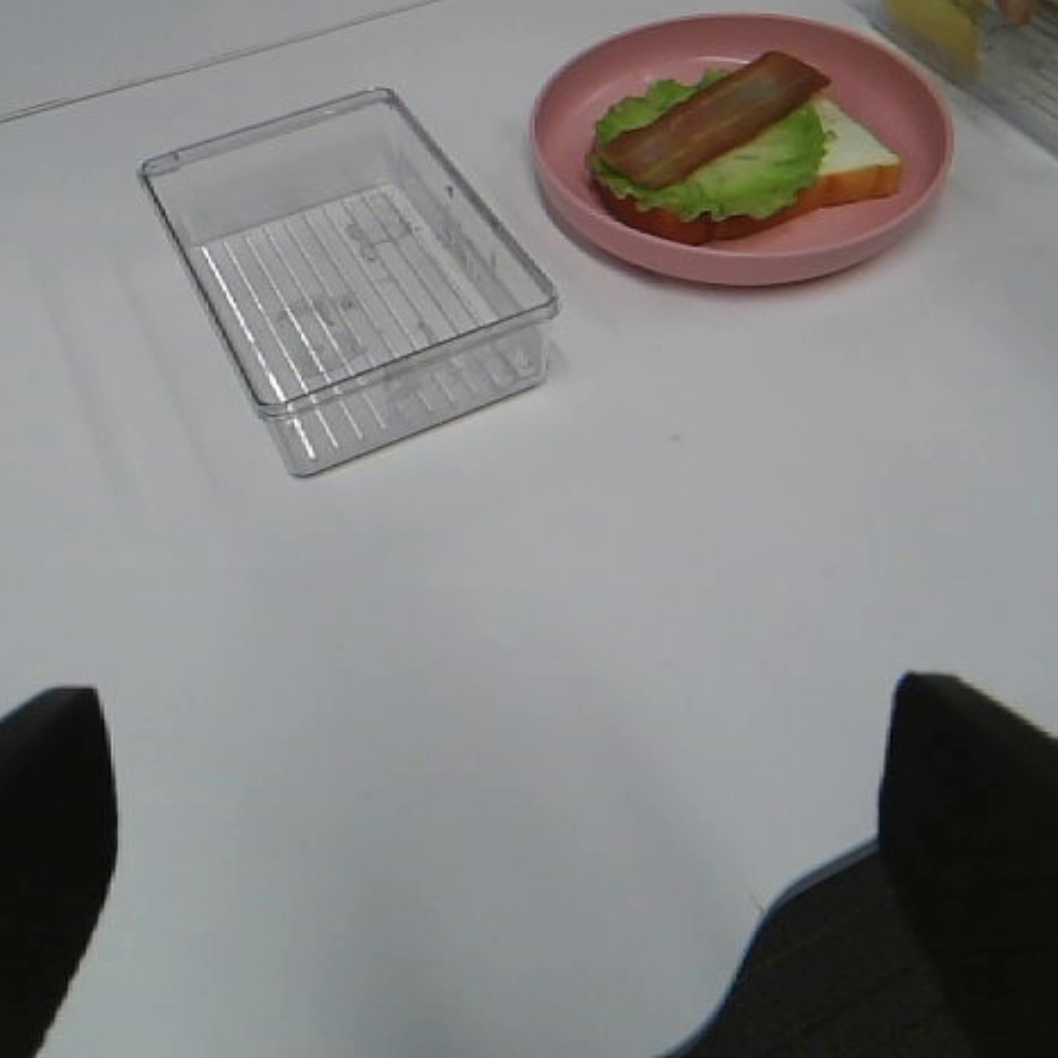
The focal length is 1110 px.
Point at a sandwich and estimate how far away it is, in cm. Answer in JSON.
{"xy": [732, 152], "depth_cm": 55.2}
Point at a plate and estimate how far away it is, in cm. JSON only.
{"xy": [877, 84], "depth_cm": 59.5}
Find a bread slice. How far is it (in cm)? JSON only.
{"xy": [857, 164], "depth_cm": 54.8}
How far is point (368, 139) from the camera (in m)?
0.576
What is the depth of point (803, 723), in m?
0.385
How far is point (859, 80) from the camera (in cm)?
60.2
